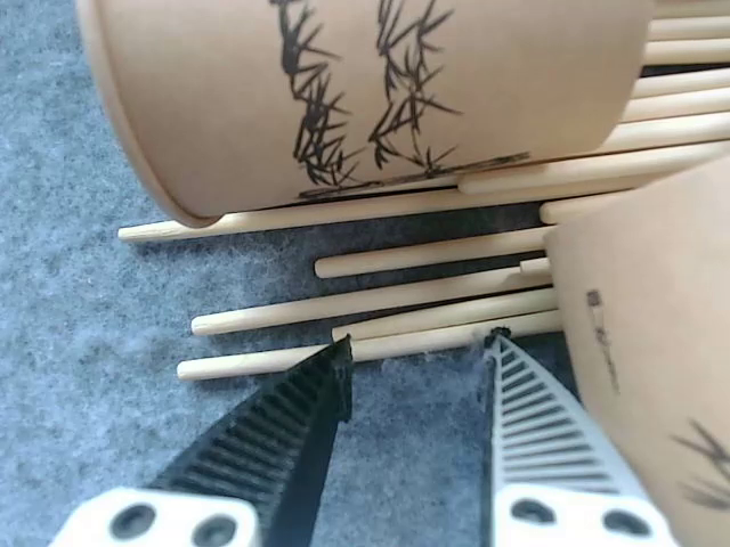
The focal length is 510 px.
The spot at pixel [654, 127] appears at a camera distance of thirteen centimetres.
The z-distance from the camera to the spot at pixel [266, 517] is eight centimetres.
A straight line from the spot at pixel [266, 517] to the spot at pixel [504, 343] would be seven centimetres long.
